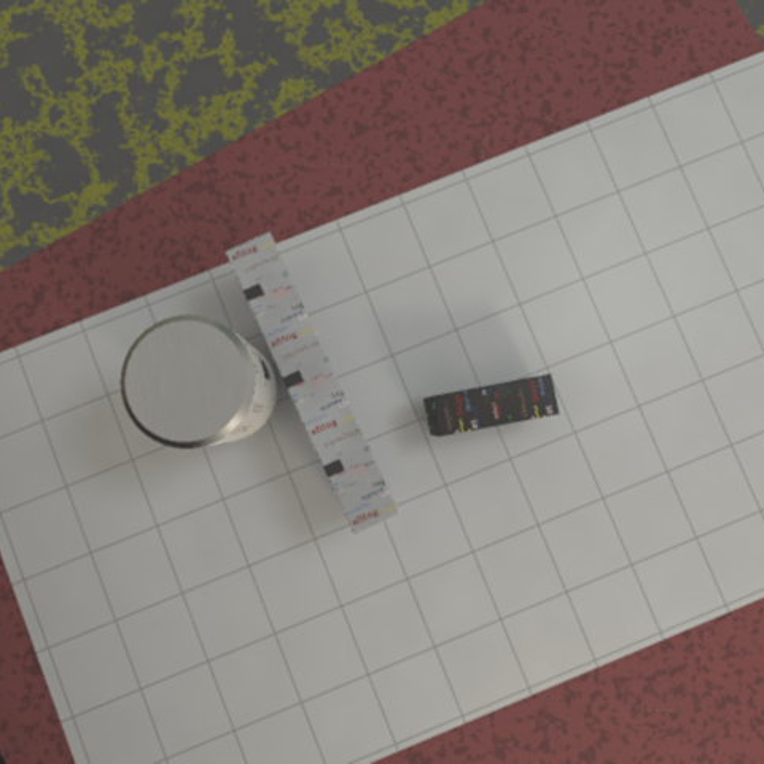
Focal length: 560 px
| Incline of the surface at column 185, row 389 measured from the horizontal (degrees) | 0° |
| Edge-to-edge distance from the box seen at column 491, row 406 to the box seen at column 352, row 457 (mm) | 46 millimeters |
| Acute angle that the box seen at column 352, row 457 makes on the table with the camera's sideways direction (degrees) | 65° |
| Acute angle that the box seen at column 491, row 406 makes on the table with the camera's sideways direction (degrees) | 11° |
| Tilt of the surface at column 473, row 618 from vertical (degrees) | 90° |
